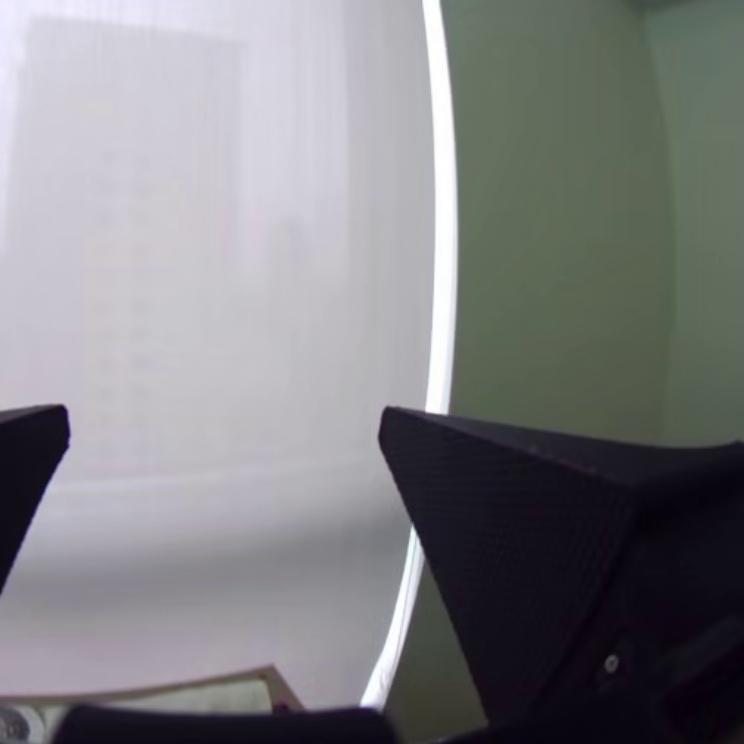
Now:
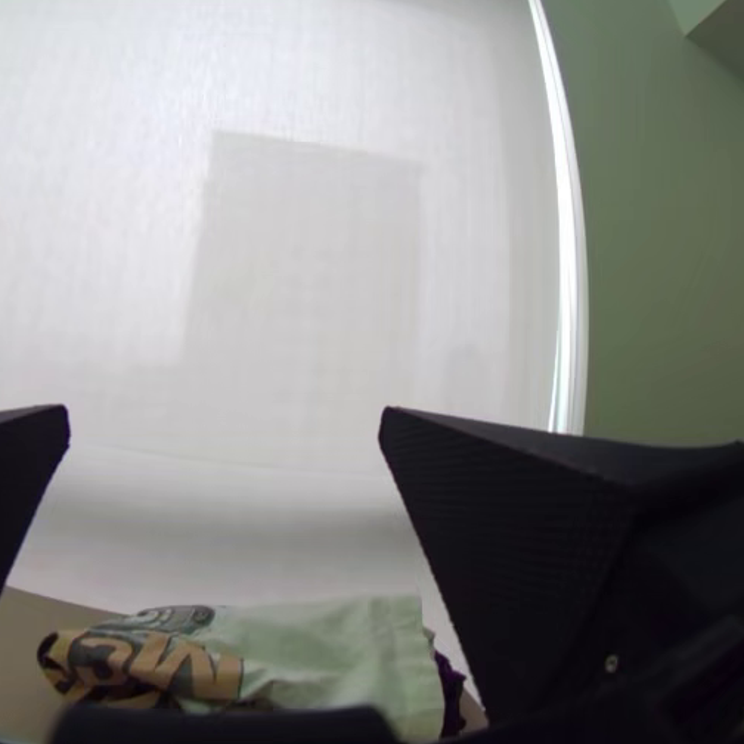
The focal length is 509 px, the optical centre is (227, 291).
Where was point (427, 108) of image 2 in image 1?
[255, 5]
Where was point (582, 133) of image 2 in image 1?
[460, 48]
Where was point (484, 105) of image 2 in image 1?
[335, 4]
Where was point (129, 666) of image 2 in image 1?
out of view
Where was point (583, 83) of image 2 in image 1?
out of view
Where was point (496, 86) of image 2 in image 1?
out of view
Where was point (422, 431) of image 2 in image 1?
on the gripper
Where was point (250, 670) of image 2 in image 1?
out of view
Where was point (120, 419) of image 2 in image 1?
out of view
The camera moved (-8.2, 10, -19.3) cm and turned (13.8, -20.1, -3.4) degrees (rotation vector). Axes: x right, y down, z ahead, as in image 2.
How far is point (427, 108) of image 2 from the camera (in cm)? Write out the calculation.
Match in image 1: (255, 5)
Lens distortion: too large to triangulate
Depth by eye ≈ 73.8 cm
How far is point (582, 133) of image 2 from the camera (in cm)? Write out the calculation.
Match in image 1: (460, 48)
Lens distortion: too large to triangulate
Depth by eye ≈ 71.5 cm
